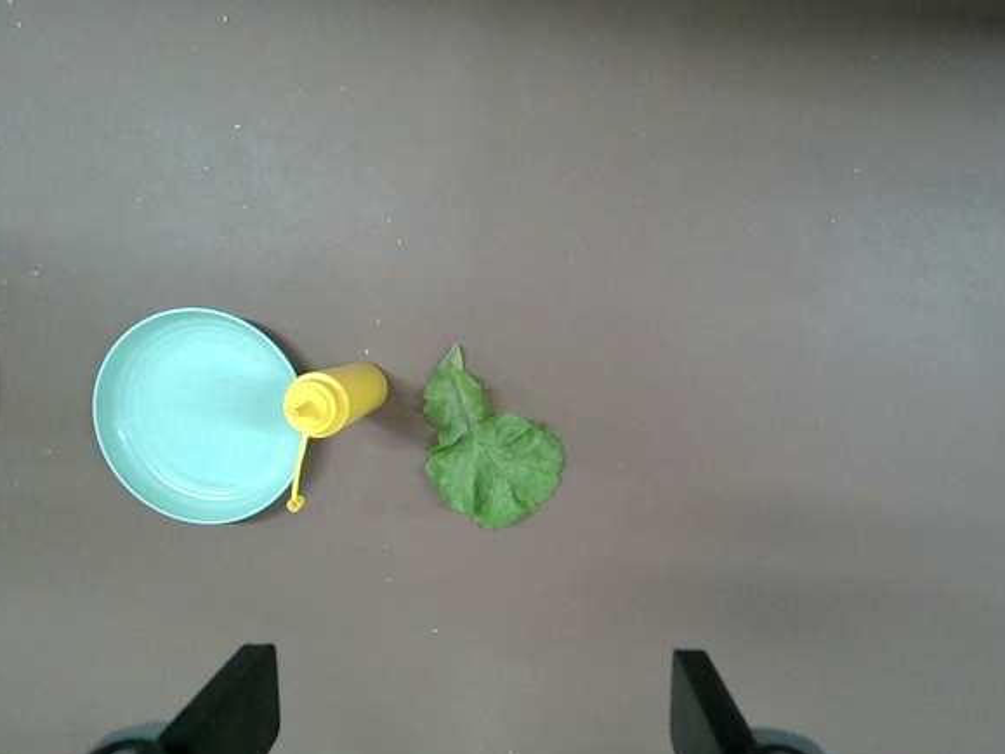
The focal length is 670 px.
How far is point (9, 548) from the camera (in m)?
0.660
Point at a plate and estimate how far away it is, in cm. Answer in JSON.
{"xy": [195, 435], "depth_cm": 62.8}
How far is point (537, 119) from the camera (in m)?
0.583
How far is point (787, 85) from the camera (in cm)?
57.3
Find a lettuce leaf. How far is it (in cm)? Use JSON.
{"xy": [495, 468], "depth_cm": 62.1}
